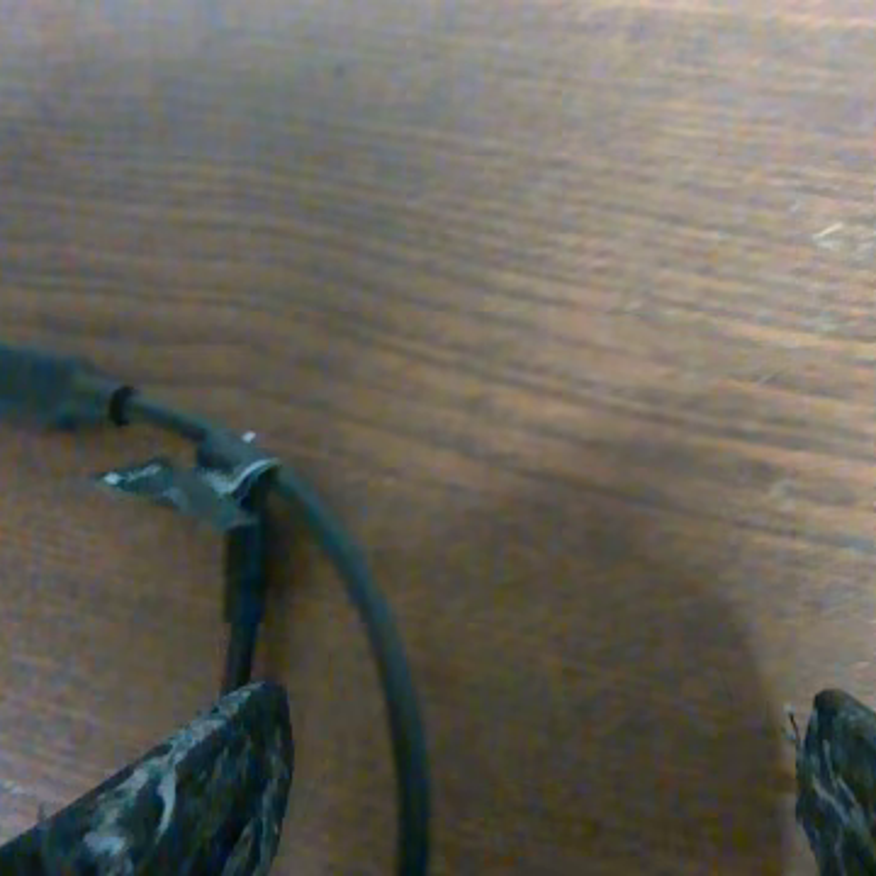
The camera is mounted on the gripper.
the plug separation from fingertips (cm):
11
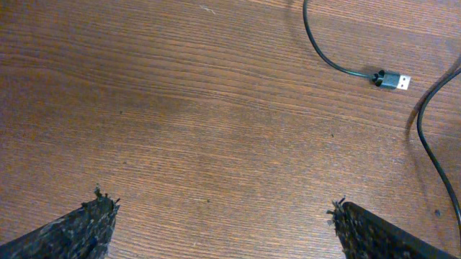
the plug separation from fingertips (cm):
20
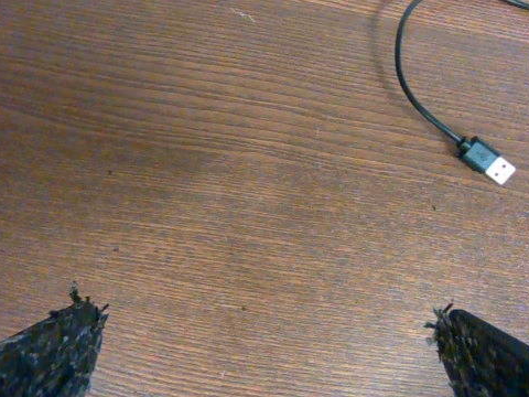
the USB plug separation from fingertips (cm):
17
